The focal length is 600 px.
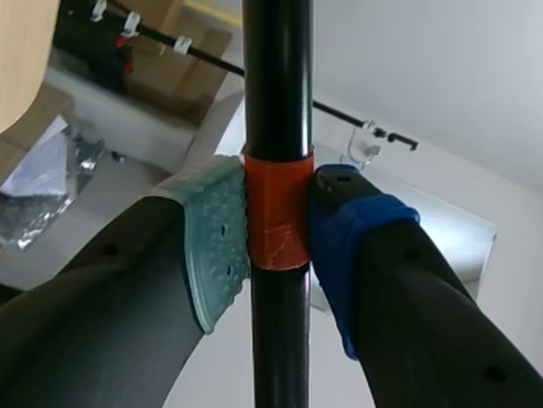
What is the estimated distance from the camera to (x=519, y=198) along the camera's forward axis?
7.988 ft

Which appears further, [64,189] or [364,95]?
[364,95]

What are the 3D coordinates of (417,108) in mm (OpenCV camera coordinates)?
(567, -370, 2254)

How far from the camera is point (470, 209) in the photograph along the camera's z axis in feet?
7.951

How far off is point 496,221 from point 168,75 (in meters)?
1.452

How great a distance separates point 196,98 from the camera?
2305 mm

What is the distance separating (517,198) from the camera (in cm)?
243.5

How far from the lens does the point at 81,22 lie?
6.469 ft

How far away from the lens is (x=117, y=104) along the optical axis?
7.101 feet

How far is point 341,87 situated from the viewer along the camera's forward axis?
236.0cm

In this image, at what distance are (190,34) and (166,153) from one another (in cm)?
47.0

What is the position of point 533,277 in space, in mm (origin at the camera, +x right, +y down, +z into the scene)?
(1076, 305, 2373)

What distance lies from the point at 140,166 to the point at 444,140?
1.224 metres

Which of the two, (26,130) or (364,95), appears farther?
(364,95)

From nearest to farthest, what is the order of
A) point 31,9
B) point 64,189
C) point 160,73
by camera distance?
point 31,9 → point 64,189 → point 160,73

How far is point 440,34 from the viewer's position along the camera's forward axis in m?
1.797

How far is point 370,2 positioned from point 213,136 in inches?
27.13

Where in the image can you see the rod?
(277, 32)
